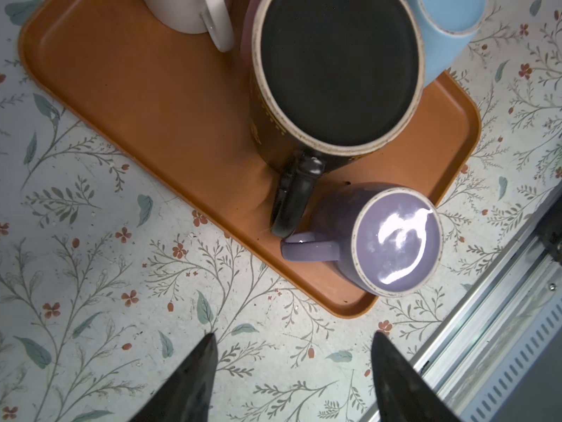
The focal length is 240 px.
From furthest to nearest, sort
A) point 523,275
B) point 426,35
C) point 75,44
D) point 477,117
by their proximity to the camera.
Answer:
point 523,275
point 477,117
point 75,44
point 426,35

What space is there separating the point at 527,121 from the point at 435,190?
0.519 feet

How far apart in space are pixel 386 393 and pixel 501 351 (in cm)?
33.1

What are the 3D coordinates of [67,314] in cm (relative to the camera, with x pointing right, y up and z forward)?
(-18.9, -8.6, 22.0)

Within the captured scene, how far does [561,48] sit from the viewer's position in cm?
28.2

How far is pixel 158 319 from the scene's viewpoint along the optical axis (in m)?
0.230

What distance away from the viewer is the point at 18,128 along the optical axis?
8.36 inches

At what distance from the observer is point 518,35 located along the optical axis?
0.274 metres

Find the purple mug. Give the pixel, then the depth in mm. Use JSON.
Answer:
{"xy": [397, 238], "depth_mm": 164}

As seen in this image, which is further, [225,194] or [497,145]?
[497,145]

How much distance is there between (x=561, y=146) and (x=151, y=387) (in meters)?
0.541

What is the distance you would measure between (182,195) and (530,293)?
1.397ft

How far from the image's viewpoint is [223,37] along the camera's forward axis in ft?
0.631

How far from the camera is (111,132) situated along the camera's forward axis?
217 millimetres

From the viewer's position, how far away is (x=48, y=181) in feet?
0.708

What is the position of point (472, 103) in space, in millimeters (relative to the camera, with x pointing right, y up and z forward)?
(214, 111, 251)

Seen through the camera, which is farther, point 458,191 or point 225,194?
point 458,191

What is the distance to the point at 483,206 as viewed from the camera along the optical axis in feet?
0.898
